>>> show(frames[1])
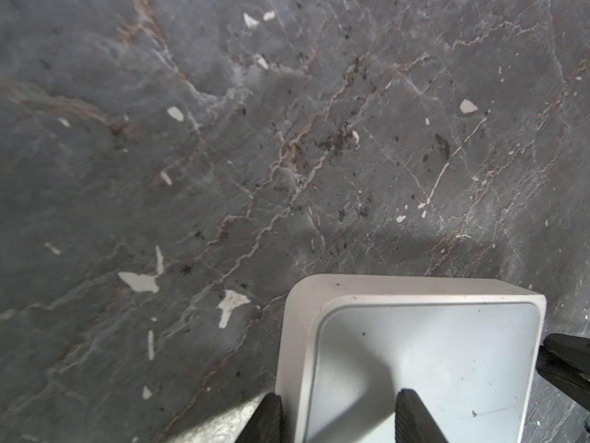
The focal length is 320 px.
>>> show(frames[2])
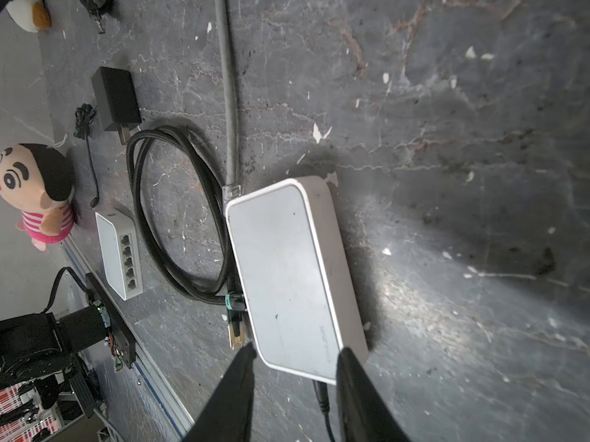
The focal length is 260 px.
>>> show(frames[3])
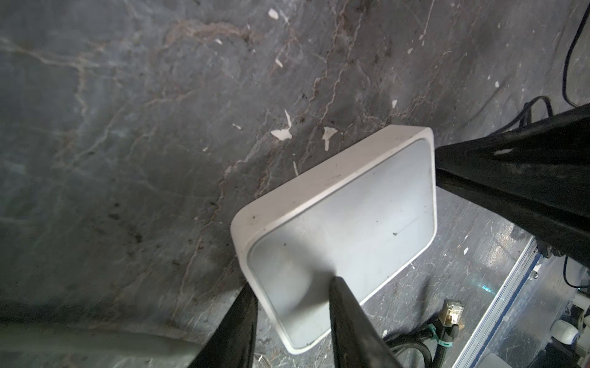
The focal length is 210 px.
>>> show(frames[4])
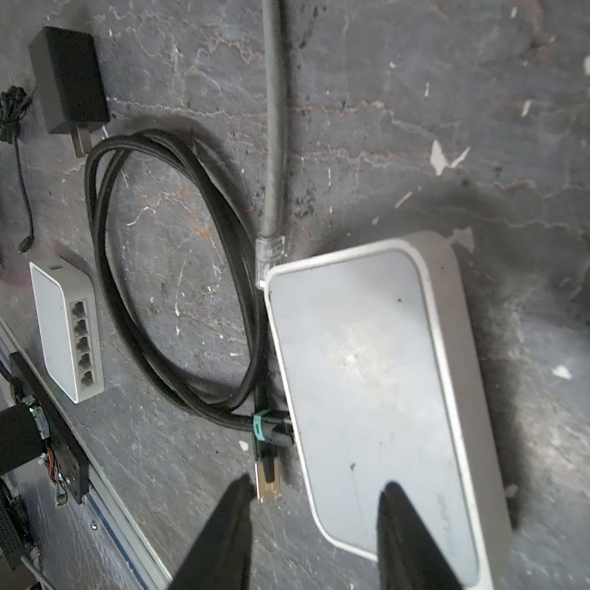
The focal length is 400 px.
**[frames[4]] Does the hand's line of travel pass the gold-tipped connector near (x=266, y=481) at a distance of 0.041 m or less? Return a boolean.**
false

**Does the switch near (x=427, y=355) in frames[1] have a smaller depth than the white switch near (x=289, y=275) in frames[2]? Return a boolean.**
true

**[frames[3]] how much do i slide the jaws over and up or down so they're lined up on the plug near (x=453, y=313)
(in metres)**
0.135 right / 0.087 down

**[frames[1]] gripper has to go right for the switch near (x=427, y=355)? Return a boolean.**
true

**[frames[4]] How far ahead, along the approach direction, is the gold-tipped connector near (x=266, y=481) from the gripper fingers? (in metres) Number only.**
0.071

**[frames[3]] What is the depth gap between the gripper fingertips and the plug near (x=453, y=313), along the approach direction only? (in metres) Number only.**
0.042

